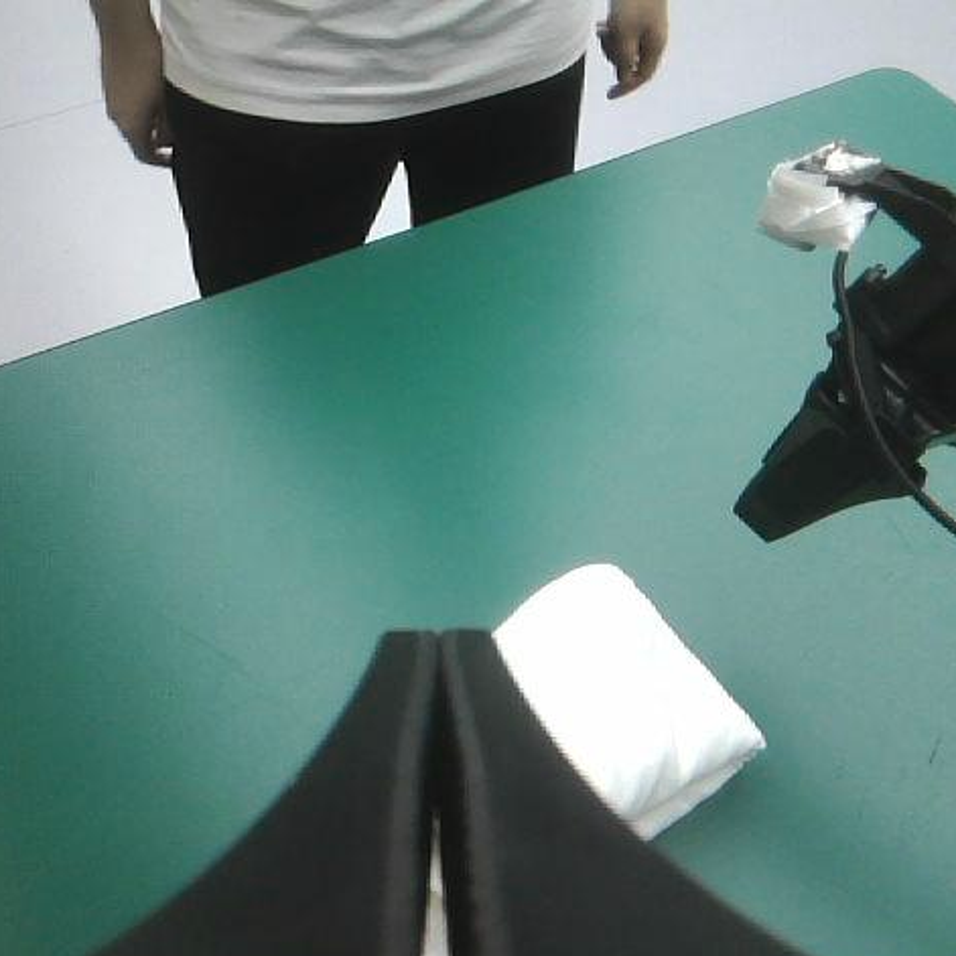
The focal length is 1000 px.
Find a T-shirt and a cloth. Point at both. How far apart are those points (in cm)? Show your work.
T-shirt: pixel (272, 59), depth ~ 74.7 cm
Cloth: pixel (638, 715), depth ~ 48.2 cm
Gap in the image plane ~ 46.7 cm
Depth gap = 74.7 - 48.2 = 26.5 cm
Straight-line distance = sqrt(gap in the image plane**2 + depth gap**2) = sqrt(46.7**2 + 26.5**2) = 53.7 cm
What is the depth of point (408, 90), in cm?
79.2
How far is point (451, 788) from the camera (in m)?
0.09
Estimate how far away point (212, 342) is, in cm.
72.6
